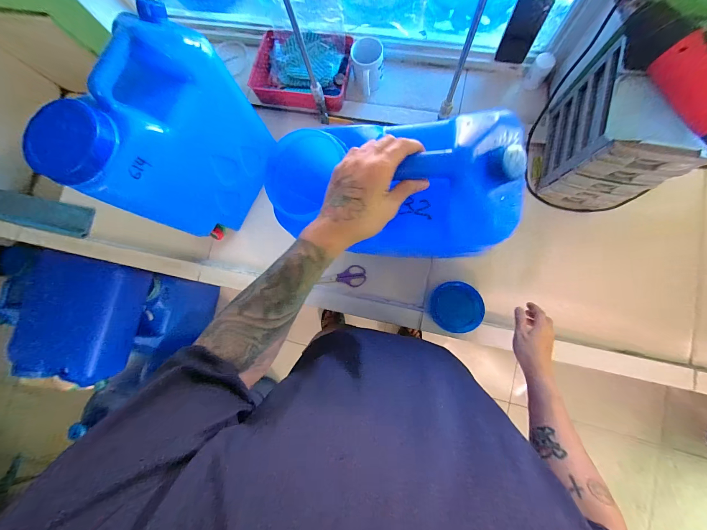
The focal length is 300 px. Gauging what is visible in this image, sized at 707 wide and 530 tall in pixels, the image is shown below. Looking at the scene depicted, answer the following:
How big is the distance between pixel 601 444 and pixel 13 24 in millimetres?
2720

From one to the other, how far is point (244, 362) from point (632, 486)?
1699 mm

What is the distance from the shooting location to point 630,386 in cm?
129.0

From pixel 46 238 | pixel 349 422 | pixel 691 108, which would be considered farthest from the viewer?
pixel 46 238

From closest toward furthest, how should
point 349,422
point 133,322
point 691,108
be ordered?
point 349,422 < point 691,108 < point 133,322

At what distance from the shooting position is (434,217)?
1.251ft

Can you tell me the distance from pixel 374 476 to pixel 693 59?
656mm

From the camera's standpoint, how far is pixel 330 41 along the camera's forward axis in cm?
80.4

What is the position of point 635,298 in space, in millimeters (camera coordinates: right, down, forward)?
(670, 80, 708)

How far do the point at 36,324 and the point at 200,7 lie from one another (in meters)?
1.150

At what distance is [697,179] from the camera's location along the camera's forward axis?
0.694 metres

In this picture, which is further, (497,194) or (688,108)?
(688,108)

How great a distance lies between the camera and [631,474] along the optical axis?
1.197 meters

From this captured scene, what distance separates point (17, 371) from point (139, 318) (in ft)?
1.126

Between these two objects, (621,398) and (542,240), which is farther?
(621,398)

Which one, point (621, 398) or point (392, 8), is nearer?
point (392, 8)

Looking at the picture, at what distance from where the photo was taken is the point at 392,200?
33.6cm

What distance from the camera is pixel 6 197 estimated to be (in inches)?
35.99

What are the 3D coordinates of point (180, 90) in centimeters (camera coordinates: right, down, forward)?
(-28.7, -28.9, 49.4)

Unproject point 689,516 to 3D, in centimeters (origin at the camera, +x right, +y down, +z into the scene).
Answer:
(145.8, 109.2, 129.5)

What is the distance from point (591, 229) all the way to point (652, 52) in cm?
39.9

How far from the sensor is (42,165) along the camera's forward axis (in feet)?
1.381

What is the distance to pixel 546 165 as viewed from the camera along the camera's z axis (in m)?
0.730
